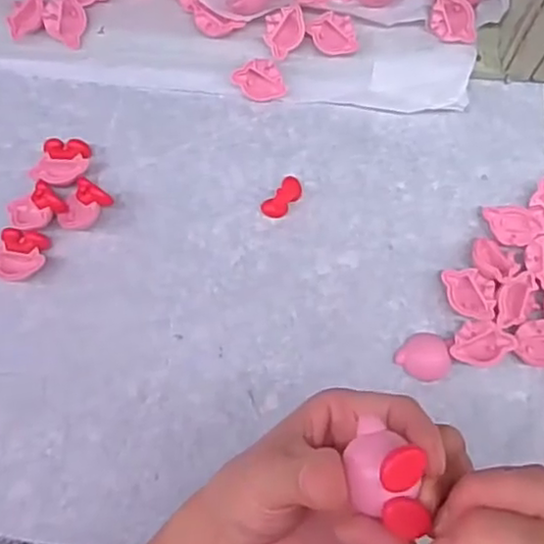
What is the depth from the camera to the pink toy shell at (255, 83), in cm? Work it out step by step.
Edge pixels: (231, 81), (283, 81)
True size across the view ≈ 3.7 cm
Size in pixels = 283 − 231 = 52 px
Focal length ≈ 630 px
Depth = focal length × true size / size in pixels = 630 × 3.7 / 52 = 44.8 cm
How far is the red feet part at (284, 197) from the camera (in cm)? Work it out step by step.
Edge pixels: (298, 178), (265, 216)
True size across the view ≈ 3.4 cm
Size in pixels = √((298 − 265)² + (216 − 178)²) = 50 px
Depth = focal length × true size / size in pixels = 630 × 3.4 / 50 = 42.8 cm
